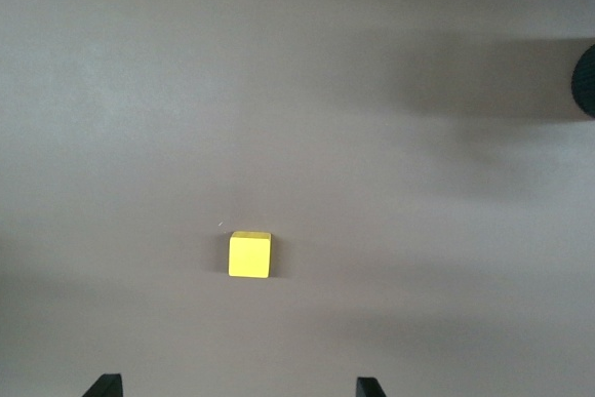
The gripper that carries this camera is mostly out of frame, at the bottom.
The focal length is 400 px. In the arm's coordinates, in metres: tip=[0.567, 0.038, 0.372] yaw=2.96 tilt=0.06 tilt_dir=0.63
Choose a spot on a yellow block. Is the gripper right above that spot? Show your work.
Yellow block: pixel (249, 251)
Where the gripper would land: (269, 248)
Offset right in the picture ≈ -0.024 m
Offset up in the picture ≈ -0.003 m
Picture right, in the arm's axes = (cos(yaw), sin(yaw)) = (cos(2.96), sin(2.96)) = (-0.984, 0.181)
Picture up, in the arm's axes = (-sin(yaw), cos(yaw)) = (-0.181, -0.984)
Move = offset right × picture right + offset up × picture up = -0.024 × (-0.984, 0.181) + (-0.003) × (-0.181, -0.984) = (0.024, -0.001) m
New position = tip + move = (0.567, 0.038) + (0.024, -0.001) = (0.591, 0.037) m
Length of the move = √(0.024² + (-0.001)²) = 0.024 m
Lined up (within 0.02 m)? 0.024 ≥ 0.02, so no
